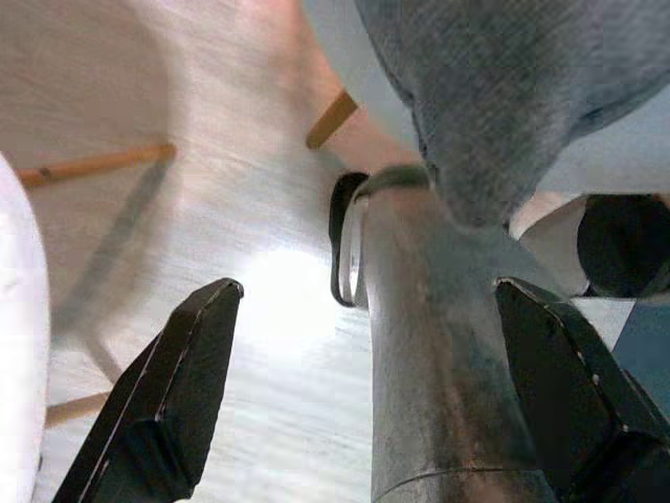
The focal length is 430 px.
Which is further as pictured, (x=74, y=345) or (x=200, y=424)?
(x=74, y=345)

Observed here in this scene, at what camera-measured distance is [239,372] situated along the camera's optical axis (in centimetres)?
64.9

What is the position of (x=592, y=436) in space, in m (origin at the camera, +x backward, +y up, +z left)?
(-0.071, -0.031, -0.042)

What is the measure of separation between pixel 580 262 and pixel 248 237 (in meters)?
0.428

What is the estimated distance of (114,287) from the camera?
24.09 inches

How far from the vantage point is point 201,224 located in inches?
23.82

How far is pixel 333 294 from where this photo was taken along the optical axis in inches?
25.16

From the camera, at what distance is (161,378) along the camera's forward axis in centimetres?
7.1

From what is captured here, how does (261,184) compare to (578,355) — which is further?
(261,184)

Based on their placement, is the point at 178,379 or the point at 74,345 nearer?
the point at 178,379

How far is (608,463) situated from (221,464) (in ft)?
2.364

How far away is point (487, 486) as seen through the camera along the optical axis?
9.6cm

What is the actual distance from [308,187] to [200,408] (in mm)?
542

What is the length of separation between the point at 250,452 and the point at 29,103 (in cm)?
59.0

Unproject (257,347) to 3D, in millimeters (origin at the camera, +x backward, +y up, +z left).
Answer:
(-644, -146, 123)

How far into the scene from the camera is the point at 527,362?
0.312 ft

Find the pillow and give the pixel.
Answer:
[503, 93]

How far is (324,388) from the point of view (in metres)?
0.670
